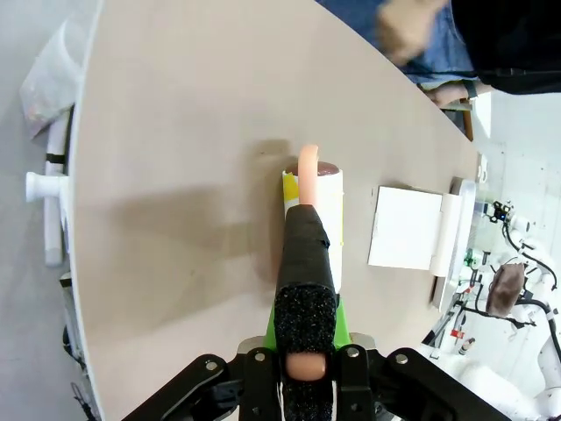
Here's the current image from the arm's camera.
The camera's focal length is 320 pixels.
Say the depth of point (488, 174). In centimetres, please. Return JSON.

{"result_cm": 307.3}

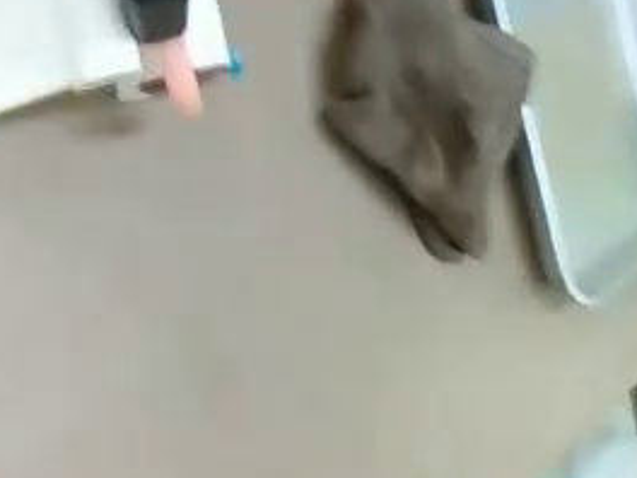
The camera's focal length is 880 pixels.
Say the depth of point (560, 213). In centimetres, please. Return JSON.

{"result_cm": 69.2}

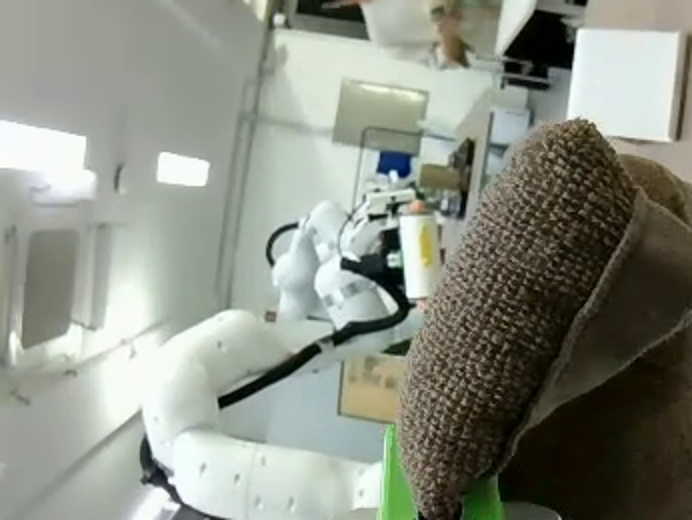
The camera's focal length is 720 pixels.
Say the depth of point (229, 19). In centimetres, please. Return JSON.

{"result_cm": 476.4}

